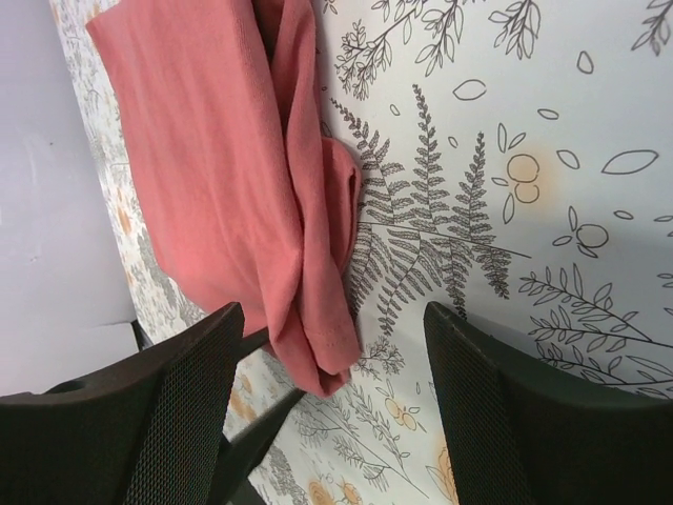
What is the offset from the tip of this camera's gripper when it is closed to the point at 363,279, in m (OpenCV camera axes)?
(0.013, -0.010, 0.030)

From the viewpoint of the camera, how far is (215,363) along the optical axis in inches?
4.54

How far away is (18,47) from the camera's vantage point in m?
0.613

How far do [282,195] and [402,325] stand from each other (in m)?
0.073

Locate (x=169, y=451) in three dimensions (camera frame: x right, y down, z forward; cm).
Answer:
(-3.5, 4.1, 8.6)

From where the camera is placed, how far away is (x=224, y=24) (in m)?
0.166

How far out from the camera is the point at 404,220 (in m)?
0.150

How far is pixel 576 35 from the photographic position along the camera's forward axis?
0.091 metres

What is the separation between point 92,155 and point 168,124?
0.552m

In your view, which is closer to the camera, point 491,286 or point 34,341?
point 491,286

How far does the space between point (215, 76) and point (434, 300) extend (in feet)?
0.461

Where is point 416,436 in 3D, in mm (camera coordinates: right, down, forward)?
(35, 78, 180)

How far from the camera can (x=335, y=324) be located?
0.610 ft

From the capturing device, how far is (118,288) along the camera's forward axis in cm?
77.3

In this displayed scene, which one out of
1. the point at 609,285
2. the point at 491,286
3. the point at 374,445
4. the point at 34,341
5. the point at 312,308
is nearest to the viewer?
the point at 609,285

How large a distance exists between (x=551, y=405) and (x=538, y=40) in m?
0.083

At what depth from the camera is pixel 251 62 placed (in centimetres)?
16.2

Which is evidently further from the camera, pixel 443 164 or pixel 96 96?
pixel 96 96

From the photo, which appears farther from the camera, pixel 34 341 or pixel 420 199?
pixel 34 341

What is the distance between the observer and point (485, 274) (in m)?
0.128

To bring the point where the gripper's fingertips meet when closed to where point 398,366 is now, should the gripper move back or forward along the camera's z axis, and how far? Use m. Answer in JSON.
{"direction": "forward", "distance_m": 0.028}

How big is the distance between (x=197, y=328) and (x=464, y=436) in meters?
0.076

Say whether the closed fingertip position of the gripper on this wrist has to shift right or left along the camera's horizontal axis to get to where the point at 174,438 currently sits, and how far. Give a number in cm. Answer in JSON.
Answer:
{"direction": "left", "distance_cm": 3.3}

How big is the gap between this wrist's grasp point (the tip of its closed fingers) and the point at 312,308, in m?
0.035

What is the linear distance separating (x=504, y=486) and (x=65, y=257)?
804 mm

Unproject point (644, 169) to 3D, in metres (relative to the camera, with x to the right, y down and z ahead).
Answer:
(0.066, -0.019, 0.088)

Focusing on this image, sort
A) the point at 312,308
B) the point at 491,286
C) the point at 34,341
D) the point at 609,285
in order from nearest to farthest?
the point at 609,285, the point at 491,286, the point at 312,308, the point at 34,341
